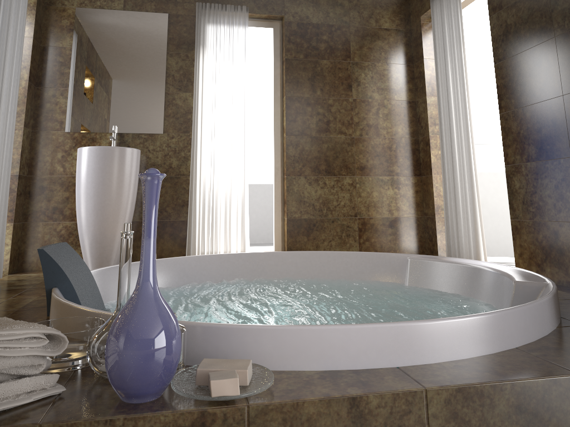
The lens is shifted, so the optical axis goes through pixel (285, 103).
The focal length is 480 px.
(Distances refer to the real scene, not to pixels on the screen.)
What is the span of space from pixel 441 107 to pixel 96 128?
9.40 ft

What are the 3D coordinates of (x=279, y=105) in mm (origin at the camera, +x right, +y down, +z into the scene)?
(-53, 22, 4398)

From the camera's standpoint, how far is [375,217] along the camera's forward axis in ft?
14.0

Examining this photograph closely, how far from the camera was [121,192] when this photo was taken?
3504 mm

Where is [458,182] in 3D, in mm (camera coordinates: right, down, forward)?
(1352, 618, 3751)

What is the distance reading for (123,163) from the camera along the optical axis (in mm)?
3542

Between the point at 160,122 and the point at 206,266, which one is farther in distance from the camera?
the point at 160,122

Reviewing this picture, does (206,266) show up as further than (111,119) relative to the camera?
No

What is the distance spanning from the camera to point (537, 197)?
2.95 metres

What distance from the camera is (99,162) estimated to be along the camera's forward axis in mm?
3472

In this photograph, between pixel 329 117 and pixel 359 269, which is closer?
pixel 359 269

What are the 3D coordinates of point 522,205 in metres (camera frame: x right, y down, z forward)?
(1.52, 0.66, 3.09)

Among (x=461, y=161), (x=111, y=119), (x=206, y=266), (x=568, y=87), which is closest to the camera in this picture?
(x=206, y=266)

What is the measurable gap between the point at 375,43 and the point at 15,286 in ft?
11.4

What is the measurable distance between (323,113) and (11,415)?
367 cm

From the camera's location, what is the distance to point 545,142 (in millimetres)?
2906

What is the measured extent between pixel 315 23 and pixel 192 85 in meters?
1.29

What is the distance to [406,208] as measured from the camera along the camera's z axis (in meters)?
4.33

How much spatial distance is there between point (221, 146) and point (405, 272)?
2.07 meters

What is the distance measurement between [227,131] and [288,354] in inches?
124

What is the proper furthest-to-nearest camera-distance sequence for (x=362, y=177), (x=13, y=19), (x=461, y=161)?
(x=362, y=177)
(x=461, y=161)
(x=13, y=19)

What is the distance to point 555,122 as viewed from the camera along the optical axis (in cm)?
283

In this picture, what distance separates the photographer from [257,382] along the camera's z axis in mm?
896
